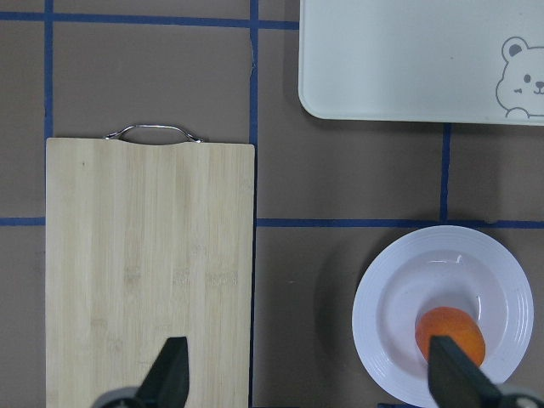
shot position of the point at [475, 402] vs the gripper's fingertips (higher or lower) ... lower
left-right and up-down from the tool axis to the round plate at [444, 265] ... right by 0.199 m / down by 0.052 m
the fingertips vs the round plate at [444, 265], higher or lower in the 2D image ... lower
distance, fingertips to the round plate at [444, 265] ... 0.383 m
